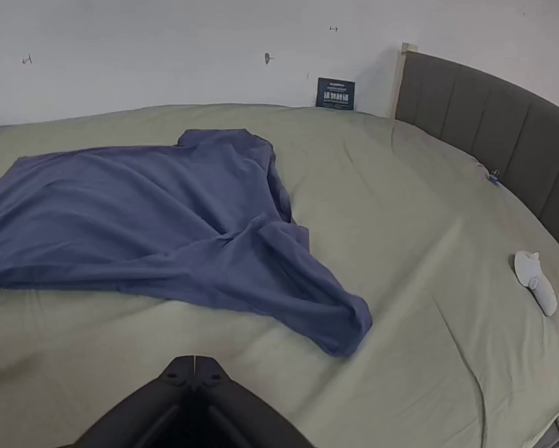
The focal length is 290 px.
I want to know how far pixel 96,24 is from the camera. approx. 75 centimetres
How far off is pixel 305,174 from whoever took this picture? approx. 56 centimetres
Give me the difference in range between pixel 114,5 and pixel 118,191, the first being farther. approx. 33 centimetres
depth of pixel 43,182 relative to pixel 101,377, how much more approx. 22 centimetres
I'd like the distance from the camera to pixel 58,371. approx. 18 centimetres
